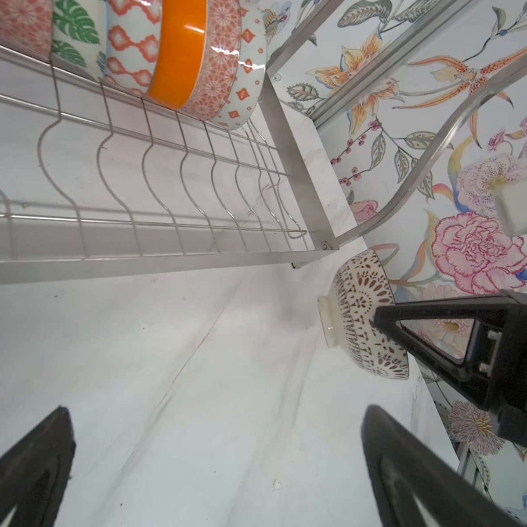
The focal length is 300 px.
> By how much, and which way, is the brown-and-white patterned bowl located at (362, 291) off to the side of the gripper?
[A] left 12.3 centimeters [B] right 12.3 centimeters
[B]
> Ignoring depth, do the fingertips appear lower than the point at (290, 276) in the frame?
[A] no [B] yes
[B]
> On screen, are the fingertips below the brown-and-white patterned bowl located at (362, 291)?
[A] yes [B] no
[A]
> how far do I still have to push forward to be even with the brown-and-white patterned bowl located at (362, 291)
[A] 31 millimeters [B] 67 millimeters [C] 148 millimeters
[C]
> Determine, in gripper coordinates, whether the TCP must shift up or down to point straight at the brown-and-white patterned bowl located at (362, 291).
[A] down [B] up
[A]
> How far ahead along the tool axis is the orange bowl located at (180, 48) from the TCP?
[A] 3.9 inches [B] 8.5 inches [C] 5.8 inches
[B]
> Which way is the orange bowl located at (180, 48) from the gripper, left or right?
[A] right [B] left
[B]
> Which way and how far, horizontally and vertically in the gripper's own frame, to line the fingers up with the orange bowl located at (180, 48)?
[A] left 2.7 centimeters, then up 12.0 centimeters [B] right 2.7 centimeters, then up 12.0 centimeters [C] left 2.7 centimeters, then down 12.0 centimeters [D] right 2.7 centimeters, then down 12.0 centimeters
[A]
